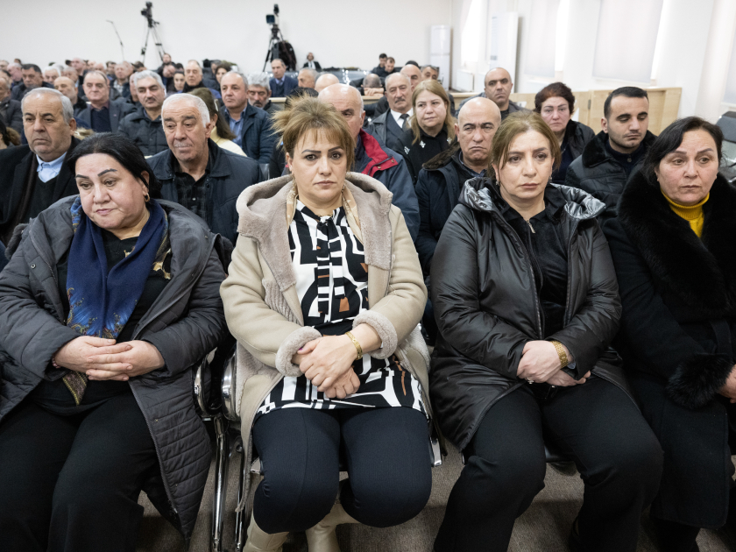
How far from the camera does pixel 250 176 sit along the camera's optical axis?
2.43 m

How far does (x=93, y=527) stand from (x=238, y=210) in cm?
87

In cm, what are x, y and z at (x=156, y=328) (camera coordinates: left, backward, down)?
(62, -152, 15)

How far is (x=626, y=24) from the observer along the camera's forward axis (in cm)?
607

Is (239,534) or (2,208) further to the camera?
(2,208)

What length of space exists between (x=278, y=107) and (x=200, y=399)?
4687 mm

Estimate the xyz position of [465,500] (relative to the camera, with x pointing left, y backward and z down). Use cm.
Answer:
(-25, -132, 58)

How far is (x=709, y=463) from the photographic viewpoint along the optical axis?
1.31m

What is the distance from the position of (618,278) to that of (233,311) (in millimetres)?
1180

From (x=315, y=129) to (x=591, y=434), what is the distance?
115cm

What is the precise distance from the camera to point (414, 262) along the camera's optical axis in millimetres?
1599

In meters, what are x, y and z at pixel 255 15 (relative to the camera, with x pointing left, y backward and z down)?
(3.00, -13.82, -6.97)

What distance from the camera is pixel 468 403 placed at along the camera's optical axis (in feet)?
4.73

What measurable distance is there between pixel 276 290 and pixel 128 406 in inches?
20.5

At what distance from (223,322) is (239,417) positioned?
302mm

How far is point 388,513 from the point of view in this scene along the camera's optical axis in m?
1.27

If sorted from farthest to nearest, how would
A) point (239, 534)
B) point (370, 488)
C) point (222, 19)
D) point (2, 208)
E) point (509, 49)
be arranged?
point (222, 19), point (509, 49), point (2, 208), point (239, 534), point (370, 488)

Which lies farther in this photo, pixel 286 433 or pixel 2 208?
pixel 2 208

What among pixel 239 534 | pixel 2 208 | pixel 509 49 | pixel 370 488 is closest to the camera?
pixel 370 488

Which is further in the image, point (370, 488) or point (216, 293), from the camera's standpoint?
point (216, 293)

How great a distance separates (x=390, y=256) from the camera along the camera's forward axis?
1555mm

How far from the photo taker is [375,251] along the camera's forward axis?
153cm

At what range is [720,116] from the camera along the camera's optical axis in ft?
16.1
